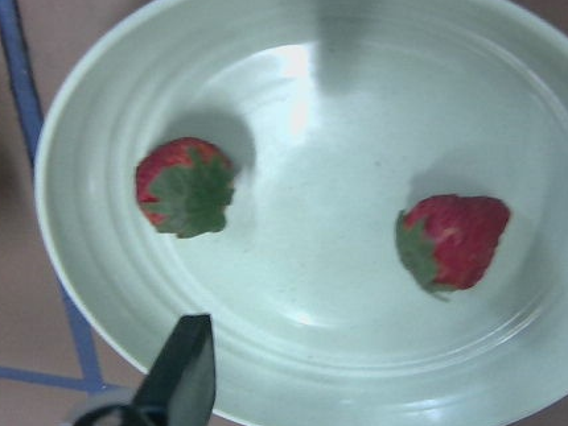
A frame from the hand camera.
Q: Gripper vs the strawberry @ <447, 236> in the camera picture: move up or move down to point straight at it?
A: Up
Q: In the direction the gripper is pointing, how far off is the strawberry @ <447, 236>? In meters, please.
A: 0.036 m
Q: which way to nudge the arm for the strawberry @ <447, 236>, left or right
A: Right
